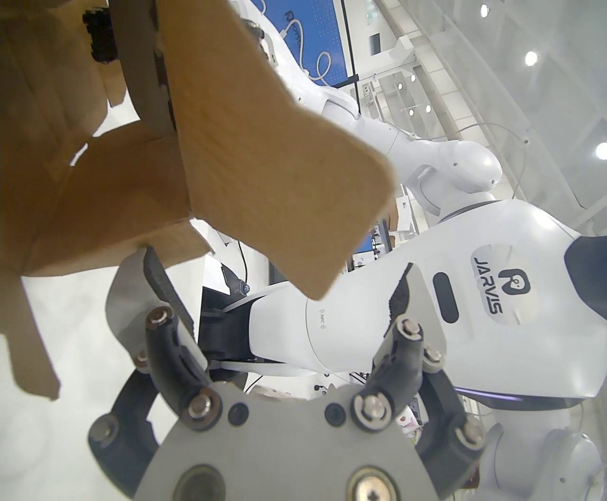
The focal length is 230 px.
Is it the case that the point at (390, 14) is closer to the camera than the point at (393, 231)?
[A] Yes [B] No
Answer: [B] No
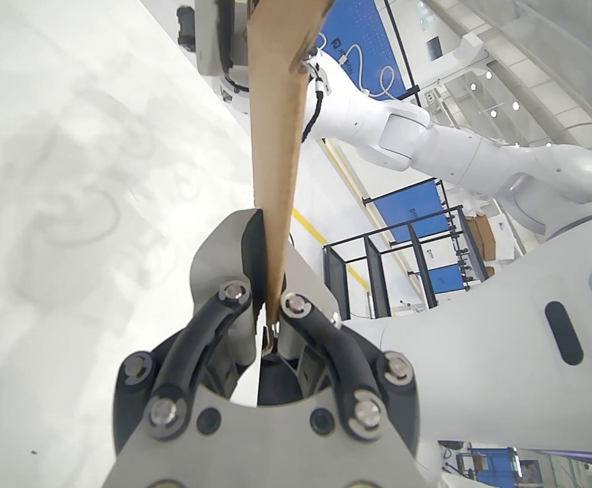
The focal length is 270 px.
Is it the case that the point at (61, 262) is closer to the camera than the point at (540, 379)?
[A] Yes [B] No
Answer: [A] Yes
